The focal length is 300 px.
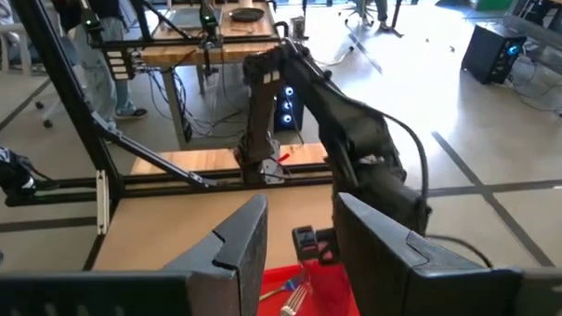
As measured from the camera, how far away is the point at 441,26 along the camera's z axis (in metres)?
4.801

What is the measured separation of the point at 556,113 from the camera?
2.848m

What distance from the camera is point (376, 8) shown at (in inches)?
194.55

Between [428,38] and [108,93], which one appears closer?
[108,93]

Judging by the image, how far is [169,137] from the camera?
250.6 cm

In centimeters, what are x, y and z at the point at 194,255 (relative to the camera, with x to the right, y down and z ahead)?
(-1.8, 2.0, 6.3)

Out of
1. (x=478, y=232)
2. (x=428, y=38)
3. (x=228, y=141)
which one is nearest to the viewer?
(x=478, y=232)

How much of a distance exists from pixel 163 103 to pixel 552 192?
3.212 m

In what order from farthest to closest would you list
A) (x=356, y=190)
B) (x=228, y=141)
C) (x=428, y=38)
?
(x=428, y=38) → (x=228, y=141) → (x=356, y=190)

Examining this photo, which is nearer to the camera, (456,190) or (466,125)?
(456,190)

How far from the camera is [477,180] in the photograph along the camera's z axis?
2150 millimetres

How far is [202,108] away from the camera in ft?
9.004

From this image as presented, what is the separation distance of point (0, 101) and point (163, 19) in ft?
8.471

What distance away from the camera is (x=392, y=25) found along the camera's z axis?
4.813 metres

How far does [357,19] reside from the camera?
204.88 inches

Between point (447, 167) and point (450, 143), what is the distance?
0.346 m

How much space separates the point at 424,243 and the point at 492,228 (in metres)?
2.192

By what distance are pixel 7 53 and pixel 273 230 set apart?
2.958 m

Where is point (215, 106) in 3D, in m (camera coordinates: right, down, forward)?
(-0.603, -0.470, 2.760)

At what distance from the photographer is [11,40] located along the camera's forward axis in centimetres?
240.6

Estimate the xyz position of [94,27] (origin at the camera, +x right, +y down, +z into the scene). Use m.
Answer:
(-1.052, -0.735, 1.681)

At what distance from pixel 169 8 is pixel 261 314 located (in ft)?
7.881
